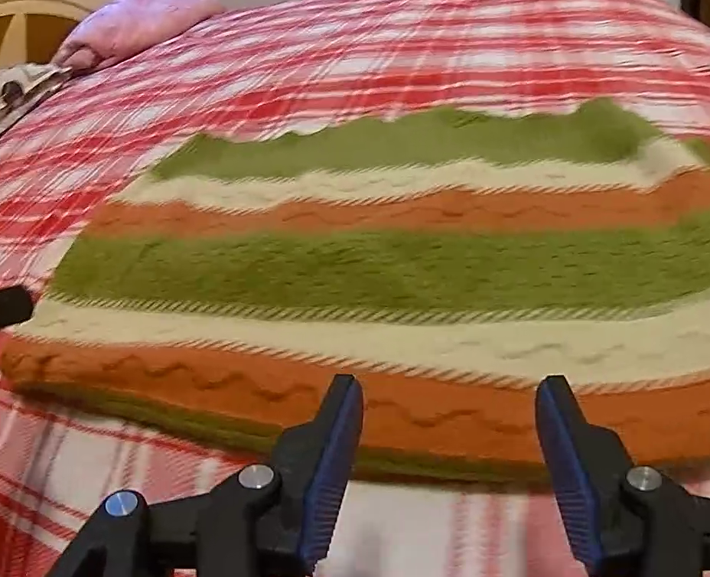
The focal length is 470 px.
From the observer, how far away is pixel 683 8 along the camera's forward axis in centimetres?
153.7

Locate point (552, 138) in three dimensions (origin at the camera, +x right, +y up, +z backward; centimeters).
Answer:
(13.4, 10.4, -29.2)

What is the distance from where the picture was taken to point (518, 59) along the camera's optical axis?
47.3 centimetres

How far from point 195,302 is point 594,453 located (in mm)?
215

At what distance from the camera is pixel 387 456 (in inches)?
6.38

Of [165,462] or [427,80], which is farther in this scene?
[427,80]

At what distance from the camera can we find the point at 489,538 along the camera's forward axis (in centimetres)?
14.0

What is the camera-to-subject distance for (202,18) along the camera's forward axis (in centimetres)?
136.0

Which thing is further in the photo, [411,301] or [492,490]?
[411,301]

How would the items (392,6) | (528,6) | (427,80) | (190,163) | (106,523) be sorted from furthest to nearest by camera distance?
(392,6), (528,6), (427,80), (190,163), (106,523)

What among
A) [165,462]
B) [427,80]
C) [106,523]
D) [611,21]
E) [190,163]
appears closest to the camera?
[106,523]

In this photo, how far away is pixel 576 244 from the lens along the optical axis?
0.208 metres

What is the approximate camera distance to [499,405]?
16.1 cm

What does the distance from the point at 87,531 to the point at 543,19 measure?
0.797 metres

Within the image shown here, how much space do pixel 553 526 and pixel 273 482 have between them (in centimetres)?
11.1

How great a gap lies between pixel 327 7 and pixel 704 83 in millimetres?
907

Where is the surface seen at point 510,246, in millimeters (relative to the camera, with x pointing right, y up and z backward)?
(75, 20, -217)

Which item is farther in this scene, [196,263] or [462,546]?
[196,263]

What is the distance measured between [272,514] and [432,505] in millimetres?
99

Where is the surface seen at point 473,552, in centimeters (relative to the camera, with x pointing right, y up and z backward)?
(3.6, -9.0, -13.8)

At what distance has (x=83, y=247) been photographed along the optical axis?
11.59 inches

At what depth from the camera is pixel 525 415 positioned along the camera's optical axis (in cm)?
15.5

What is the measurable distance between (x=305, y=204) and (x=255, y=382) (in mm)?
122
